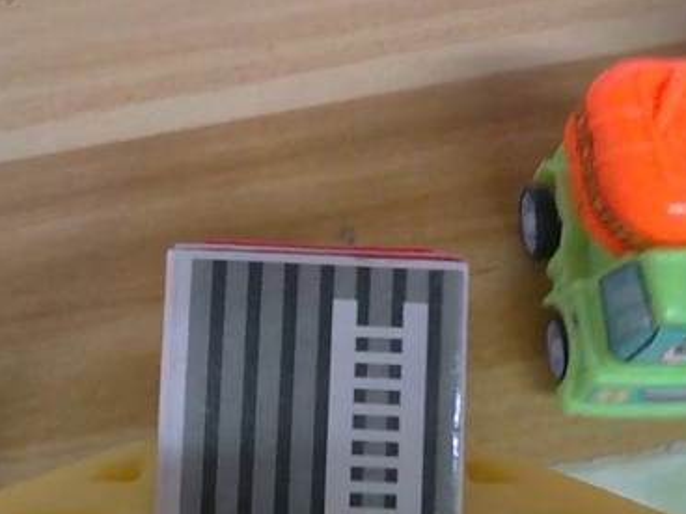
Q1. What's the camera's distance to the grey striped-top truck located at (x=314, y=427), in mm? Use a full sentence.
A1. Looking through the camera, the grey striped-top truck located at (x=314, y=427) is about 63 millimetres away.

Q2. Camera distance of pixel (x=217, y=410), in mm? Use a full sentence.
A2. Measured from the camera, pixel (x=217, y=410) is 63 millimetres away.

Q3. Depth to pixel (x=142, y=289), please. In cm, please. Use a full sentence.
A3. The distance from the camera to pixel (x=142, y=289) is 13.7 centimetres.

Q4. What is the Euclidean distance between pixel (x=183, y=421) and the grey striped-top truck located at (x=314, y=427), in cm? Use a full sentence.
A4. Measured point to point, pixel (x=183, y=421) and the grey striped-top truck located at (x=314, y=427) are 1.1 centimetres apart.

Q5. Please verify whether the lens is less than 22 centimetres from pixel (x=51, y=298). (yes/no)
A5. Yes.

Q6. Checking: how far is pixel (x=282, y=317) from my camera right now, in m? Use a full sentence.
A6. The camera sees pixel (x=282, y=317) at a depth of 0.063 metres.

